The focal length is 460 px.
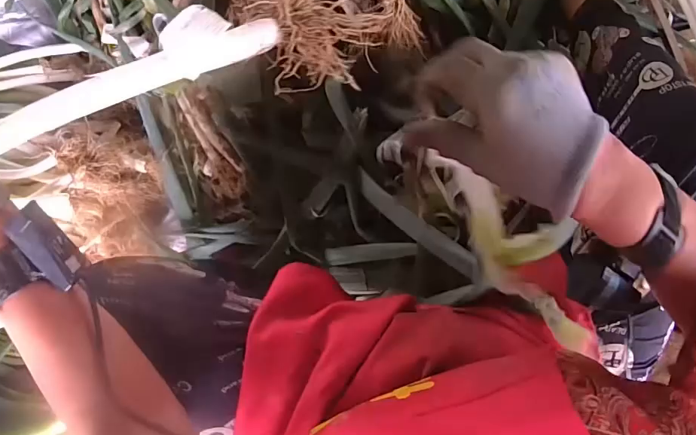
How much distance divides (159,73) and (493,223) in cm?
31.1

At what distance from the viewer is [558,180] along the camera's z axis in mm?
249

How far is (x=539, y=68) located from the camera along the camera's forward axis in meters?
0.25

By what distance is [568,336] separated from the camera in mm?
409

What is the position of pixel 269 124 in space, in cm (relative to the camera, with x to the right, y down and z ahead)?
(-11.5, -13.8, 67.7)

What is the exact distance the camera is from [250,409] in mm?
392

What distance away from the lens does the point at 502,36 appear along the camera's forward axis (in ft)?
1.99

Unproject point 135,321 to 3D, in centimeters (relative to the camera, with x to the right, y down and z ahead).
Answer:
(-18.2, 9.5, 36.9)

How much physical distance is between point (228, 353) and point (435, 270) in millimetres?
292

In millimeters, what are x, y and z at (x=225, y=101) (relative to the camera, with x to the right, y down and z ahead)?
(-183, -176, 670)

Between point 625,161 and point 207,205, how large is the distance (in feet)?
2.22

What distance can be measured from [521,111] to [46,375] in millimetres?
375

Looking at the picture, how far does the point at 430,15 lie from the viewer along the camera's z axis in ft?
2.09

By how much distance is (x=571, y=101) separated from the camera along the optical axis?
0.25 metres

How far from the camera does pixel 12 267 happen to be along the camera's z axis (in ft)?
0.93

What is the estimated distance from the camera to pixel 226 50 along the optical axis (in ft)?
1.06
